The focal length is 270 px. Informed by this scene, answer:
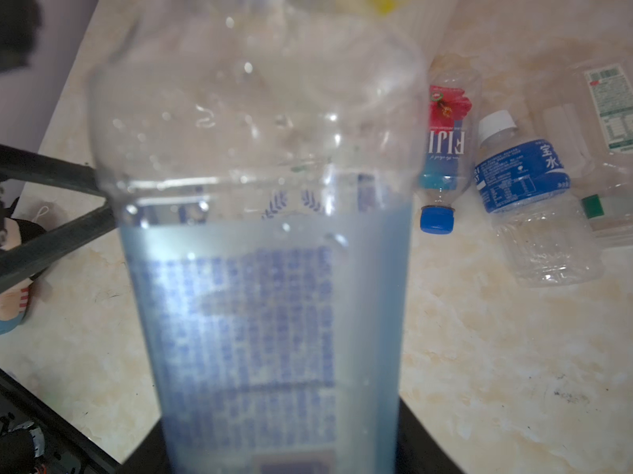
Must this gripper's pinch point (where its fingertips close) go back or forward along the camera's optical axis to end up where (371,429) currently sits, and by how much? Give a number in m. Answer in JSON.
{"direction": "back", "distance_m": 0.033}

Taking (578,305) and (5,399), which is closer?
(578,305)

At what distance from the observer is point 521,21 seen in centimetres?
33.8

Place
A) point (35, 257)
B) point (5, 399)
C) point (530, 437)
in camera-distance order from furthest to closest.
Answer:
point (5, 399), point (530, 437), point (35, 257)

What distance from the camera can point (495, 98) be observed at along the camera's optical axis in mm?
330

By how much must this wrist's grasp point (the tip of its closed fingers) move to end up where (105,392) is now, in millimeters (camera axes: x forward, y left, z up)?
(266, 295, -165)

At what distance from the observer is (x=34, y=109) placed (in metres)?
0.467

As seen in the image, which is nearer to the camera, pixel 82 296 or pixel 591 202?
pixel 591 202

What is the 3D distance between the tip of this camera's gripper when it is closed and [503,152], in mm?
278

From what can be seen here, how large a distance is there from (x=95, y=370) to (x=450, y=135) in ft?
1.804

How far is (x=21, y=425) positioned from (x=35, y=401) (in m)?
0.030

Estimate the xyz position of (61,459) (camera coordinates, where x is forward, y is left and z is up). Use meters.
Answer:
(0.348, 0.359, -0.295)

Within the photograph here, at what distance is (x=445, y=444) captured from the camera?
11.65 inches

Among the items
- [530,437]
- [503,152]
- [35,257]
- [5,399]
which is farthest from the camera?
[5,399]

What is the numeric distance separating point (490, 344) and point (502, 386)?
3.8 cm

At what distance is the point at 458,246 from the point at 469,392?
0.140 metres

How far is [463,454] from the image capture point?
29.3 cm

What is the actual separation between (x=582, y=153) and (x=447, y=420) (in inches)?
11.61

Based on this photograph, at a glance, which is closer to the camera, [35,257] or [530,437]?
[35,257]

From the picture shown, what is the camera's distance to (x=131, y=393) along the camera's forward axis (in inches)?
14.01

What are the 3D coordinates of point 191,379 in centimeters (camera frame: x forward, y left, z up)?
(4.7, 2.3, -2.4)

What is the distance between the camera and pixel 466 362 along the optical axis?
0.302 metres

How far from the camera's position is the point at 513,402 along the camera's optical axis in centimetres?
29.2

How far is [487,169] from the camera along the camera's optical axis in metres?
0.276

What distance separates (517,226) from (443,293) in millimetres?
92

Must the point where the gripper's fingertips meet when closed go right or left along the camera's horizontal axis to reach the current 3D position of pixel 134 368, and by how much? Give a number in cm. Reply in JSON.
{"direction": "left", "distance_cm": 24.9}

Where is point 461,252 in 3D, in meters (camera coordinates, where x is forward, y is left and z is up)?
(0.315, -0.156, -0.015)
